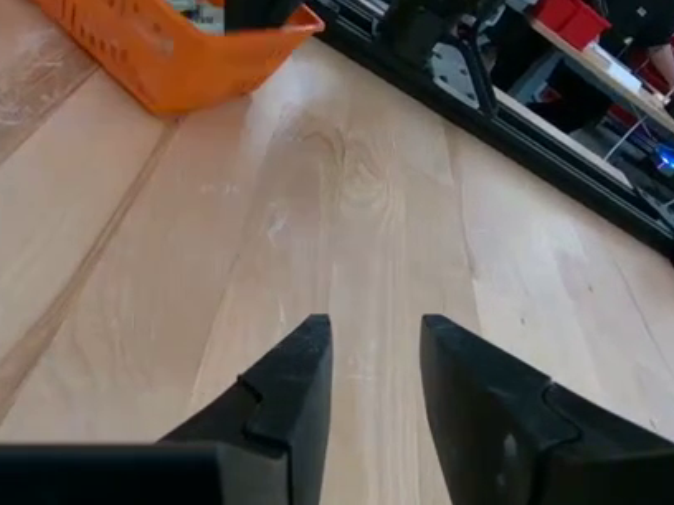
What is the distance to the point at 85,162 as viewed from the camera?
0.215m

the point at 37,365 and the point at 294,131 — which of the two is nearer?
the point at 37,365

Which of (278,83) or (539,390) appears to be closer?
(539,390)

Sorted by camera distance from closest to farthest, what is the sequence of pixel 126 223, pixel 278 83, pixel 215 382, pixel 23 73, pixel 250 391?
1. pixel 250 391
2. pixel 215 382
3. pixel 126 223
4. pixel 23 73
5. pixel 278 83

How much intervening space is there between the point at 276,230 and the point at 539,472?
0.668 feet

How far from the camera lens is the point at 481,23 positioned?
0.438 meters

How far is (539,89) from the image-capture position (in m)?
2.340

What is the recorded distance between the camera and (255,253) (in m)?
0.235

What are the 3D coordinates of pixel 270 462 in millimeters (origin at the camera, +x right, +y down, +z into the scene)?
(-6, 19, 48)

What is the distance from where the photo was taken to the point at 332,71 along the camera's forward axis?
413mm

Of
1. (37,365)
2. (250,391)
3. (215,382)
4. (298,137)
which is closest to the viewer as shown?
(250,391)

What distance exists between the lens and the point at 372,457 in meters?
0.199

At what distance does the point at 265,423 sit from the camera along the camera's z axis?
0.062m

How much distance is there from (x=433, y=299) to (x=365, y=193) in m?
0.077

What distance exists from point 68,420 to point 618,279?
43.5 cm

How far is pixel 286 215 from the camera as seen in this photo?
265 mm

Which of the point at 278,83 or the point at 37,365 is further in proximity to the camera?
the point at 278,83

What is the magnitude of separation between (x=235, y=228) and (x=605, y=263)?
35.3cm

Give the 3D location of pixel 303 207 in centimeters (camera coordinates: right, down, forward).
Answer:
(-1.8, -2.4, 27.7)

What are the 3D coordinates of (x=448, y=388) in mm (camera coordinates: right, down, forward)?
(18, 22, 87)

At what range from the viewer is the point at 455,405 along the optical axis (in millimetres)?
84

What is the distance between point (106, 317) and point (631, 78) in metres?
2.456

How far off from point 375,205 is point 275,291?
4.48 inches
